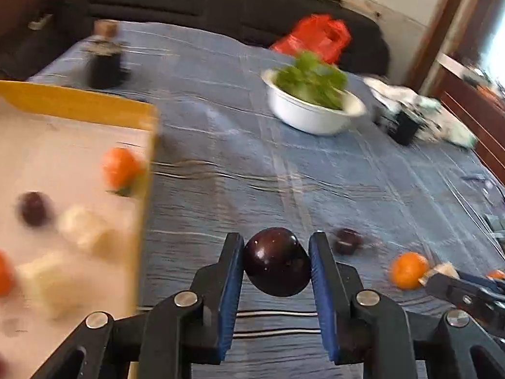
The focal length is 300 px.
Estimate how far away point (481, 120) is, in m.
1.08
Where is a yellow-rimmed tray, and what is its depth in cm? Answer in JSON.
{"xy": [50, 96], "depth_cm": 25.3}
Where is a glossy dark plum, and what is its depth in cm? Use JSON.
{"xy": [277, 261], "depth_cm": 10.8}
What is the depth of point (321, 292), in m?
0.09
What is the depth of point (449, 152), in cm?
55.3
